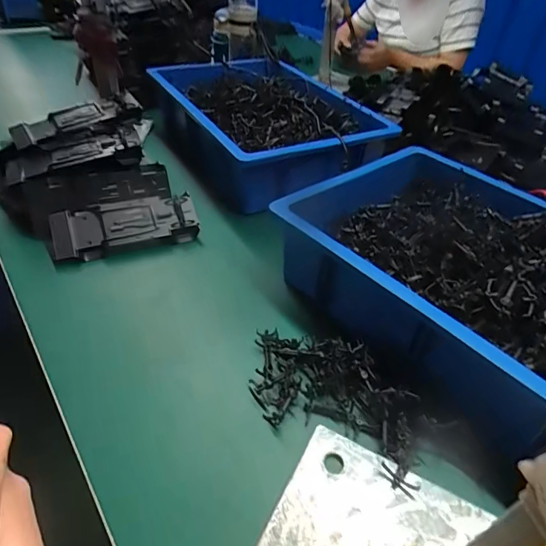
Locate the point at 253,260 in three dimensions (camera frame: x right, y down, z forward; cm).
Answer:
(-3.0, -2.0, 62.3)

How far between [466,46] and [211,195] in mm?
1097

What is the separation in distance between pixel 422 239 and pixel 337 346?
0.172 m

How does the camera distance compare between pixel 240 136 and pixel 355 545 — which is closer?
pixel 355 545

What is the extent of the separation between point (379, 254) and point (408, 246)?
0.035m

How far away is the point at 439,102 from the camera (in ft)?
2.770

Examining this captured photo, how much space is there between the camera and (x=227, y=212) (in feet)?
2.294

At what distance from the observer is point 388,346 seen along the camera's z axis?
0.422m

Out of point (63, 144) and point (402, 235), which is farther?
point (63, 144)

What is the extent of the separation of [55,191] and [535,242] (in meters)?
0.632

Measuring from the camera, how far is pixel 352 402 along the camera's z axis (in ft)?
1.375

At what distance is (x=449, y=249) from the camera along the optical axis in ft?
1.571

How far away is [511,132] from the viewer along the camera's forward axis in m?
0.778

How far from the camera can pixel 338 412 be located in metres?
0.414

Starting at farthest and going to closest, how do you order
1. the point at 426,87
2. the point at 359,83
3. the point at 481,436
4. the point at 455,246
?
the point at 359,83
the point at 426,87
the point at 455,246
the point at 481,436

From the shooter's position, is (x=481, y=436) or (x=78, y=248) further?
(x=78, y=248)

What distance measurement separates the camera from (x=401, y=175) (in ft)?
1.951

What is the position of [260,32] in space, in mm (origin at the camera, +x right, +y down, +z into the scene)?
(-35, -648, 1114)

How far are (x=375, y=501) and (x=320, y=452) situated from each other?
59mm

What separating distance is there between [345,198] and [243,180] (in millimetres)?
166

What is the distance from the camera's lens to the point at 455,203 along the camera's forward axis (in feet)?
1.943

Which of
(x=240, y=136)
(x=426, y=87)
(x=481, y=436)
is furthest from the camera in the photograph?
(x=426, y=87)

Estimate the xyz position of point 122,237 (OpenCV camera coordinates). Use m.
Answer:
(-0.211, -0.050, 0.582)
